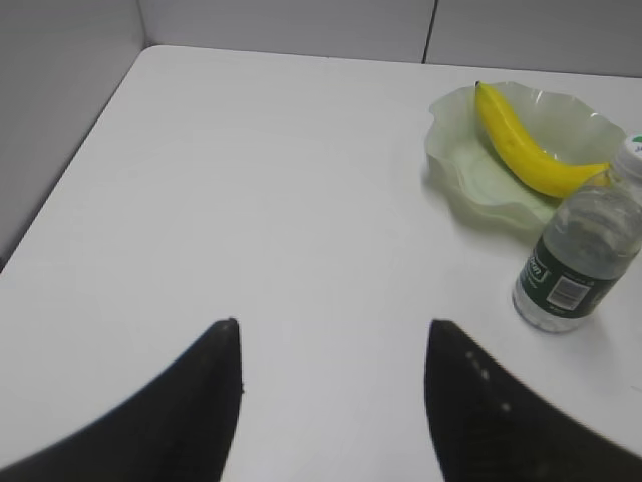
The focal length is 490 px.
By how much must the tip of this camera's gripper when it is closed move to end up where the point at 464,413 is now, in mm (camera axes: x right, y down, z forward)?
(24, 3, -30)

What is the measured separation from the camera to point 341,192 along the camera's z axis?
0.513 meters

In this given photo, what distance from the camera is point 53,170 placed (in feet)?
1.661

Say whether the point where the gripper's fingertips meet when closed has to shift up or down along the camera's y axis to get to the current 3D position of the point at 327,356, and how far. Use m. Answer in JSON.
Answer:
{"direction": "down", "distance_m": 0.072}

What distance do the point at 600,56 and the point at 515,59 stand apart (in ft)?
0.368

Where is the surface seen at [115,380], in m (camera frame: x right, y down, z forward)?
(-0.150, 0.115, 0.365)

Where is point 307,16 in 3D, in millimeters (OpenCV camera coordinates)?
(-18, -276, 663)

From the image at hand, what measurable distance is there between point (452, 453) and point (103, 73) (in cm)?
61.2

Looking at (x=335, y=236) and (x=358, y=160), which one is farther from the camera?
(x=358, y=160)

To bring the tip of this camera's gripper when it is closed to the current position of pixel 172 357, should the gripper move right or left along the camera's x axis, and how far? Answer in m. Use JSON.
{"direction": "left", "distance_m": 0.116}

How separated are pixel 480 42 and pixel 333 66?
0.662 ft

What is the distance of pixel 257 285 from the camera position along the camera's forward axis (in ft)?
1.405

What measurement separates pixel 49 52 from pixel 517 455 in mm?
543

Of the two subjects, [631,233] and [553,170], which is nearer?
[631,233]

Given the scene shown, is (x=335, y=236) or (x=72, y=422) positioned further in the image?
(x=335, y=236)

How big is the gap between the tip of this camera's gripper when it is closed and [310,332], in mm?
284

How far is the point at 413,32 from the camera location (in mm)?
672

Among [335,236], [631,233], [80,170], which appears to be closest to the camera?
[631,233]

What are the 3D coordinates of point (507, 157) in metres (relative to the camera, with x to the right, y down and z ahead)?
(0.199, -0.071, 0.531)

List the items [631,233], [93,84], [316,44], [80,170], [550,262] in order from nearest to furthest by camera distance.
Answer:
[631,233], [550,262], [80,170], [93,84], [316,44]

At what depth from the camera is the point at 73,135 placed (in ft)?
1.761

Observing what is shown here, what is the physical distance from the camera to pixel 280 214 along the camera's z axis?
1.602 feet

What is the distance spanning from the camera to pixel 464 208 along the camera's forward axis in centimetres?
50.4

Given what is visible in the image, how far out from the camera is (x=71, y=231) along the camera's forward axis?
18.13 inches

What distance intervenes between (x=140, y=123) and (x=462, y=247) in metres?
0.388

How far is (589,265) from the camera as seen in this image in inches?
13.64

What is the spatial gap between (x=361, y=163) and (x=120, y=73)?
335 mm
